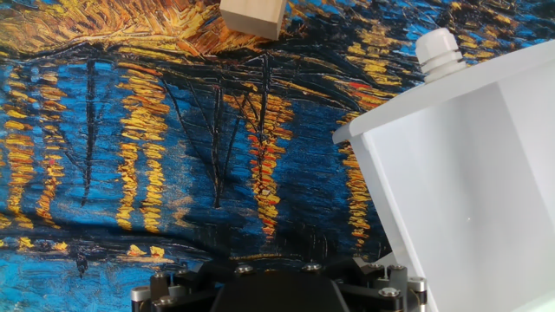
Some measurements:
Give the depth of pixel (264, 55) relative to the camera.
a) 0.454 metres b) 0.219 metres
a
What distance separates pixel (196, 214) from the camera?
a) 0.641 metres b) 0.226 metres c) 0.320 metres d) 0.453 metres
d
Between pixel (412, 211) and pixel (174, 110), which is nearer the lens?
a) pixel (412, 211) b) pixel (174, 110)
a
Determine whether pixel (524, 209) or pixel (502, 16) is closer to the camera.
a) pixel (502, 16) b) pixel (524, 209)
b
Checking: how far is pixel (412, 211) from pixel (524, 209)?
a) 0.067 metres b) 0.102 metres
b
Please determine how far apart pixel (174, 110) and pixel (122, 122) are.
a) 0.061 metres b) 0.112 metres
a
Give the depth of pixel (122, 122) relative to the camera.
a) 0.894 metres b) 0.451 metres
b
